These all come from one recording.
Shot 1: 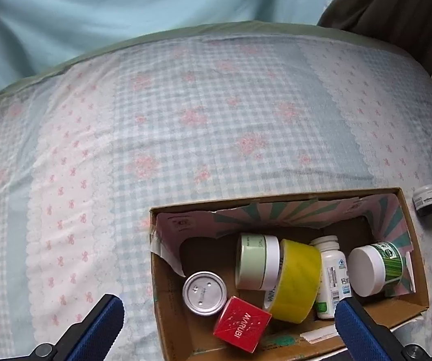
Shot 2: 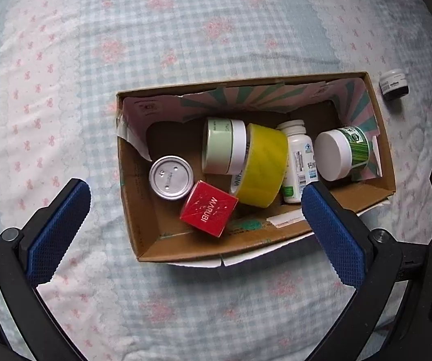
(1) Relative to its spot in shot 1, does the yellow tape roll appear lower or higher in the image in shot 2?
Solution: higher
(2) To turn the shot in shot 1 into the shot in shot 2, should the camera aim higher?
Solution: no
